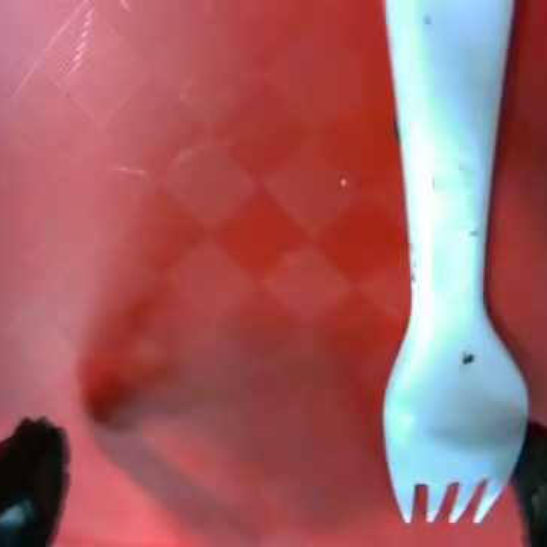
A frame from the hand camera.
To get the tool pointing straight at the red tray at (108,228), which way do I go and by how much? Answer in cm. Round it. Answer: 3 centimetres to the left, then 4 centimetres up
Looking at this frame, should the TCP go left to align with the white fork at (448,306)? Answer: no
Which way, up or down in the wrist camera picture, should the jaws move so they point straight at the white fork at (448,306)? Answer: up
